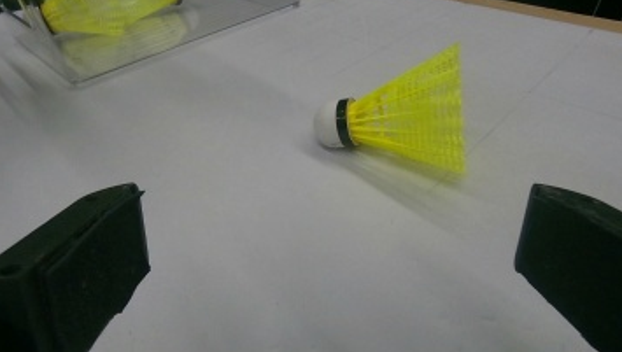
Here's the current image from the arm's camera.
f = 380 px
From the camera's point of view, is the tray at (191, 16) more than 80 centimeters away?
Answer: nope
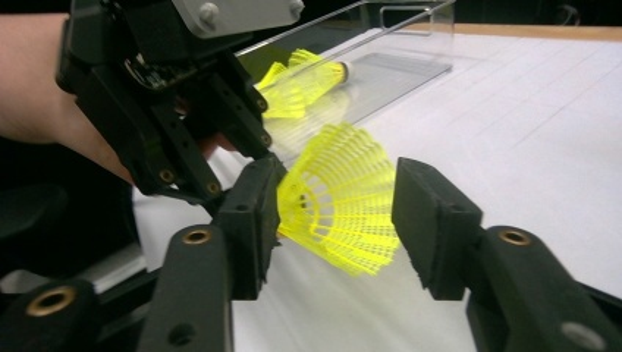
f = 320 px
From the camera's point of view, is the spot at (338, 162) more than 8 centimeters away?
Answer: yep
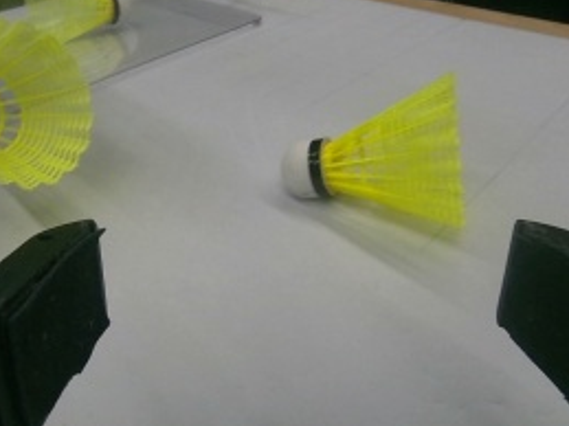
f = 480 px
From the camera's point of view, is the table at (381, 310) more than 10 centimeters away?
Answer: yep
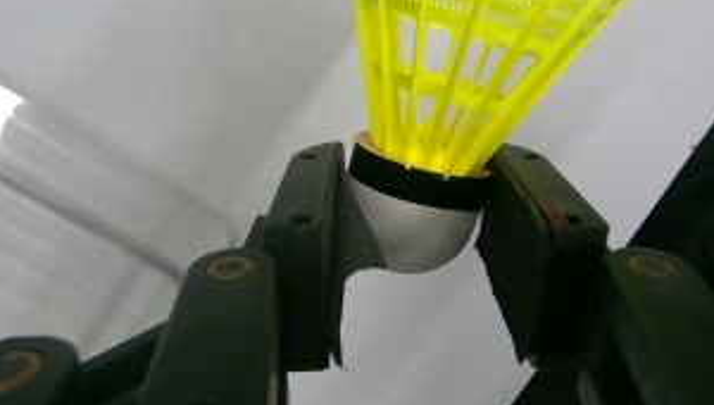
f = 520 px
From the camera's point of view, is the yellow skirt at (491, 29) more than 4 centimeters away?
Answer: yep
